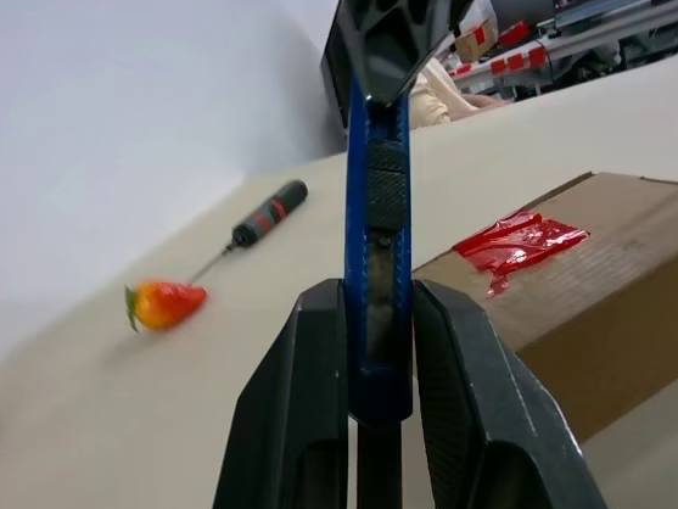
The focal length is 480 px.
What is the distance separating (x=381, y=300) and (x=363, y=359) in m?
0.012

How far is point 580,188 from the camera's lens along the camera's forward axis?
0.247m

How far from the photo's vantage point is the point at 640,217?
0.200 m

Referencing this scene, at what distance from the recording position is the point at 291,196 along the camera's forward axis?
0.653 m

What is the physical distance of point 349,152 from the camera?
0.107 m

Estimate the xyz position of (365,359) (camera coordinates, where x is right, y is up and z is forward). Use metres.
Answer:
(0.005, -0.020, 0.089)

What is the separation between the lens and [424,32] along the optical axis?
0.105 metres

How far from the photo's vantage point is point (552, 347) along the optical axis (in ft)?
0.530

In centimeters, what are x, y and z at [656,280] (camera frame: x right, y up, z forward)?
(11.5, -0.9, 16.8)

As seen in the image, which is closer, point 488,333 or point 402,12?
point 488,333

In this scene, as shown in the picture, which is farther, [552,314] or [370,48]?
[552,314]

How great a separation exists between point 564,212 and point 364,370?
182mm

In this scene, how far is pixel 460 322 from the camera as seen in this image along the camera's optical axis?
76mm

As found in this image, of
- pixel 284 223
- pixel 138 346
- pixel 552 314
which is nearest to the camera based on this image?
pixel 552 314

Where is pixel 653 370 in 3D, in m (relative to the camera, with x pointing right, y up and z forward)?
(0.119, -0.044, 0.175)

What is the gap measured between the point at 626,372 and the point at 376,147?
138mm

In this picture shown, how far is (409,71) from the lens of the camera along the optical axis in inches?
4.23

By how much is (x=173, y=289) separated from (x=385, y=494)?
1.403ft

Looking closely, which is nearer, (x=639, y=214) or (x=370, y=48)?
(x=370, y=48)

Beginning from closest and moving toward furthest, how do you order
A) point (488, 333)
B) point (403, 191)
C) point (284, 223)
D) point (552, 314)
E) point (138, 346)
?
point (488, 333) → point (403, 191) → point (552, 314) → point (138, 346) → point (284, 223)

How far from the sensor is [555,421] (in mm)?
61

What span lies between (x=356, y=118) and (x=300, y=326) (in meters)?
0.054
